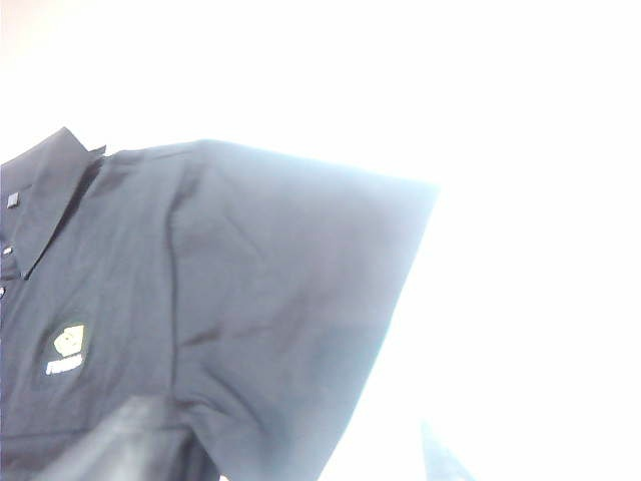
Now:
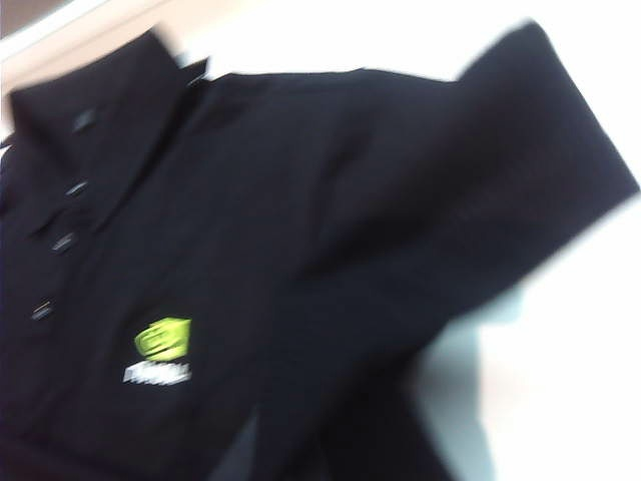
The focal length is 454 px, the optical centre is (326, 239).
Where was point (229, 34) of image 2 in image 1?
[126, 124]
